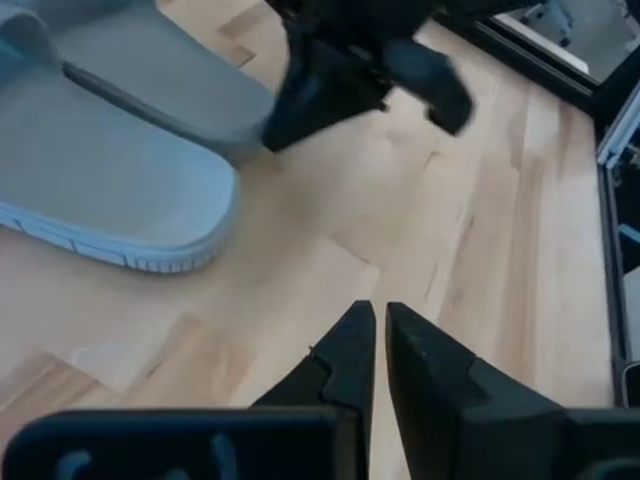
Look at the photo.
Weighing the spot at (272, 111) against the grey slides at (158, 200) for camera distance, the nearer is the grey slides at (158, 200).
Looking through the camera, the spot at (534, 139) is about 19.0 inches away.
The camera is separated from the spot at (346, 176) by 13.7 inches.
